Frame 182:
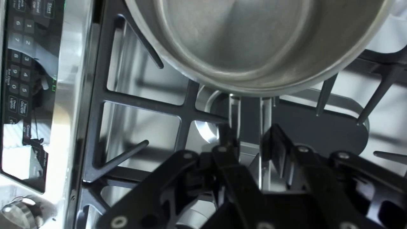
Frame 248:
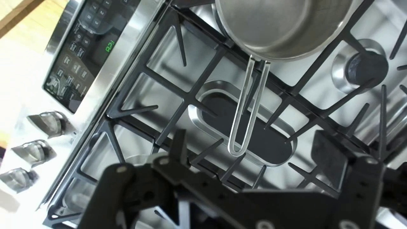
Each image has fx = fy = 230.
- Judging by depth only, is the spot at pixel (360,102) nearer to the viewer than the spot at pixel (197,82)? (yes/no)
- no
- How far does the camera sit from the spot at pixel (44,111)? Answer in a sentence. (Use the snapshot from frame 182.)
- In camera coordinates, the spot at pixel (44,111) has a depth of 28.5 cm.
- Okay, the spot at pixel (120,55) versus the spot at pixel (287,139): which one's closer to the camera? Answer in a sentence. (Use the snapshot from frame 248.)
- Between the spot at pixel (287,139) and the spot at pixel (120,55), the nearer to the camera turns out to be the spot at pixel (120,55).
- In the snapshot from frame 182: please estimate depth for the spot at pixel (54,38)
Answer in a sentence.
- From the lens, the spot at pixel (54,38) is about 26.5 cm away.
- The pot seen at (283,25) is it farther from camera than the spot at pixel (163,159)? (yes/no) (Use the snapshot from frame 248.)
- yes
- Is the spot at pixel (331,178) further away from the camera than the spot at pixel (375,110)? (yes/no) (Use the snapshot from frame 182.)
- no
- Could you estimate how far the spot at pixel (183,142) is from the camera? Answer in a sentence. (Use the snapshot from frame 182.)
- The spot at pixel (183,142) is at a depth of 27.3 cm.
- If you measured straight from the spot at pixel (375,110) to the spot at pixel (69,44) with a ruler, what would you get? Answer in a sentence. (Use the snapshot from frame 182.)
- The spot at pixel (69,44) lies at a distance from the spot at pixel (375,110) of about 42.1 cm.
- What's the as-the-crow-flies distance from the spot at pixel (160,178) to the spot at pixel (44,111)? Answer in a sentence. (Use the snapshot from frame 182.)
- Taking depth into account, the spot at pixel (160,178) and the spot at pixel (44,111) are 25.7 cm apart.
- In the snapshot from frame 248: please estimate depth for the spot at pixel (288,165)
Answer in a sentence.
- The camera depth at the spot at pixel (288,165) is 53.0 cm.
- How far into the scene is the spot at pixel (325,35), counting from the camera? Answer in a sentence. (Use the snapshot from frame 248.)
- Measured from the camera, the spot at pixel (325,35) is 30.5 cm away.
